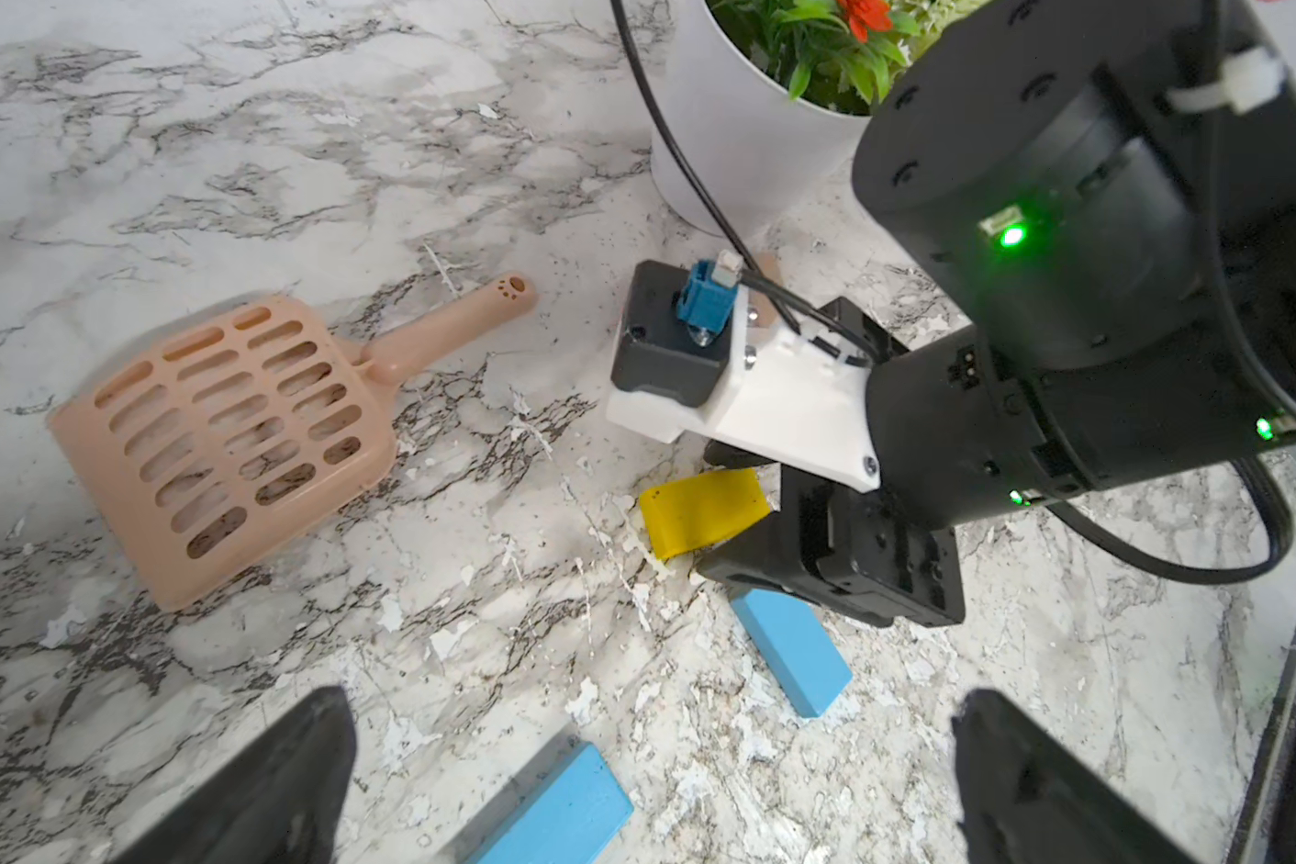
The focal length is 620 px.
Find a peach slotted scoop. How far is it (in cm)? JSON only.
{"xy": [240, 433], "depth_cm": 23.1}
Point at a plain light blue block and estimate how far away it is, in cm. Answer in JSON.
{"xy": [571, 816], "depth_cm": 22.5}
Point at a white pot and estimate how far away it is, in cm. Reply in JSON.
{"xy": [761, 142], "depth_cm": 32.2}
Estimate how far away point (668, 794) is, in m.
0.252
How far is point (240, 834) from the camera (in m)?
0.070
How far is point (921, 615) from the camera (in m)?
0.197
